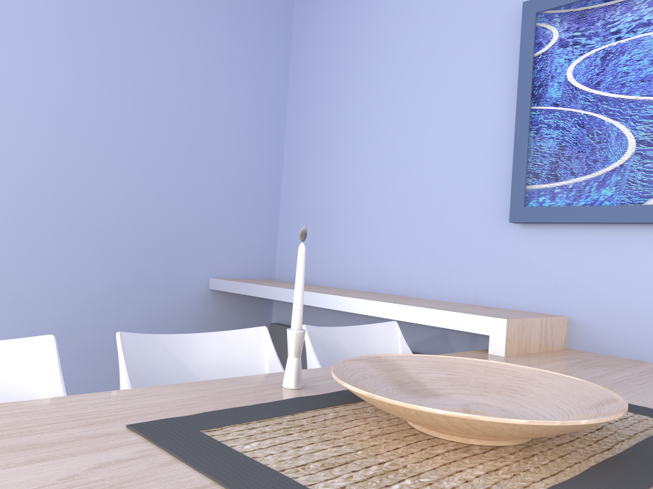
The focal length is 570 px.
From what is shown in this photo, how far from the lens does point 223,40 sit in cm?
319

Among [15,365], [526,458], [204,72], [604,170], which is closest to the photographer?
[526,458]

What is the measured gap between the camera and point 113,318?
2.81 meters

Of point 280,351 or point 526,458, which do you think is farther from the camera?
point 280,351

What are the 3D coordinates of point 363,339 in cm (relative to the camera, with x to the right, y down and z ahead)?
(13, 33, 195)

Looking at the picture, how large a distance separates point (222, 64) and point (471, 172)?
1567 millimetres

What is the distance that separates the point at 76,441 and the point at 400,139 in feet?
7.54

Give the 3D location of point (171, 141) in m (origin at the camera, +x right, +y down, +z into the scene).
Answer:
(-0.82, -0.54, 2.99)

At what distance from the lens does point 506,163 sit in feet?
7.83

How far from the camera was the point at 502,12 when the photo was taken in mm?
2452

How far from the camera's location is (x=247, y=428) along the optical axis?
90 centimetres

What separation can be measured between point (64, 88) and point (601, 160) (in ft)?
7.60

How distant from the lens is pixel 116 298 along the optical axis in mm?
2814

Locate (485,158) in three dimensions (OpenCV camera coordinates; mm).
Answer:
(693, -374, 2463)

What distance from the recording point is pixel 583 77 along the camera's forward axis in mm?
2103

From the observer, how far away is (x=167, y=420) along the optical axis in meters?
0.91

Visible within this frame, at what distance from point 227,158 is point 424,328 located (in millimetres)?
1475

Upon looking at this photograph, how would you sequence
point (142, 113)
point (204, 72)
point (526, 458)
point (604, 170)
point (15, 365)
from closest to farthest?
point (526, 458) → point (15, 365) → point (604, 170) → point (142, 113) → point (204, 72)

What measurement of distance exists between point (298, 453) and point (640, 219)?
1624mm

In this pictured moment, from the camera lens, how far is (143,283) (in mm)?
2909

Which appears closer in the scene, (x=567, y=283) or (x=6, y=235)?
(x=567, y=283)

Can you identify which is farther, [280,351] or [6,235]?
[280,351]

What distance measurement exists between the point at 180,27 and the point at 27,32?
77cm
